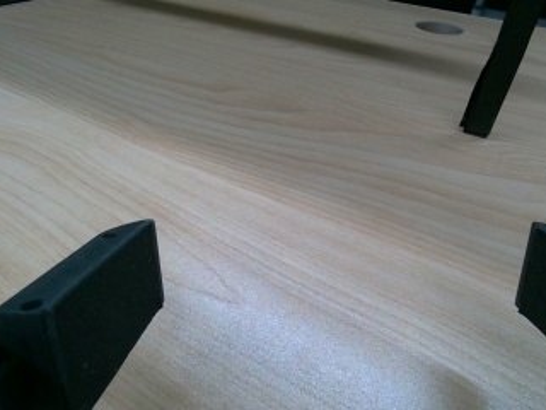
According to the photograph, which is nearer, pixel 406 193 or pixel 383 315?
pixel 383 315

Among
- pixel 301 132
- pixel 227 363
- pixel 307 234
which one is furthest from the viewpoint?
pixel 301 132

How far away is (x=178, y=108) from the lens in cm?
24.7

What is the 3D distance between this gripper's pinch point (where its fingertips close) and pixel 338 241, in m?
0.047

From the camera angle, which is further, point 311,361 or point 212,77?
point 212,77

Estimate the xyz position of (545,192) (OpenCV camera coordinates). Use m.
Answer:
(0.147, -0.007, 0.187)

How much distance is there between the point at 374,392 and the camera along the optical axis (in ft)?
0.366

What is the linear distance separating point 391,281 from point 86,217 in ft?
0.437

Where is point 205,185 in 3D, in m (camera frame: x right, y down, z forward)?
(-0.032, -0.010, 0.184)

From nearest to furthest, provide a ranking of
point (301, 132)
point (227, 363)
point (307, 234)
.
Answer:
point (227, 363) < point (307, 234) < point (301, 132)

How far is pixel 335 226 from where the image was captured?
163 mm

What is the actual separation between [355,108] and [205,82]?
112mm

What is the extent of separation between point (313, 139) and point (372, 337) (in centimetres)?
12.8

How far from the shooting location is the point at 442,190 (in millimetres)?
184

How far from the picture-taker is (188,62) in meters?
0.309

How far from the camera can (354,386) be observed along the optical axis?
113 millimetres

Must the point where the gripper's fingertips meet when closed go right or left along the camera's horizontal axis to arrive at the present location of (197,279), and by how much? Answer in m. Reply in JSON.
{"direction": "left", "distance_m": 0.047}

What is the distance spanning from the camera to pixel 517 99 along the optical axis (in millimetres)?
278

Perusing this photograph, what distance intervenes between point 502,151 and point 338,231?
0.132m

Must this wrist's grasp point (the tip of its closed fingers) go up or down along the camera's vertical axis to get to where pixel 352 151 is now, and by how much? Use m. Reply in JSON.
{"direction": "up", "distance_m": 0.037}

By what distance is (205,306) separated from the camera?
0.133 metres

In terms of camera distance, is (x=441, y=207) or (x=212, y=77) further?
(x=212, y=77)

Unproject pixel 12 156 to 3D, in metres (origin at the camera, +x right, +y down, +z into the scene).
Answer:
(-0.134, -0.025, 0.203)

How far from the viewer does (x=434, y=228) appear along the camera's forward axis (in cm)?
16.3

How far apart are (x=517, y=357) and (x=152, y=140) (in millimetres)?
200

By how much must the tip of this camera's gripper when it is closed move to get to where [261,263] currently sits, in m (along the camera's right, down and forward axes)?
(-0.023, 0.017, 0.036)

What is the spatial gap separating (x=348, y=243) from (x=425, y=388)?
0.203 feet
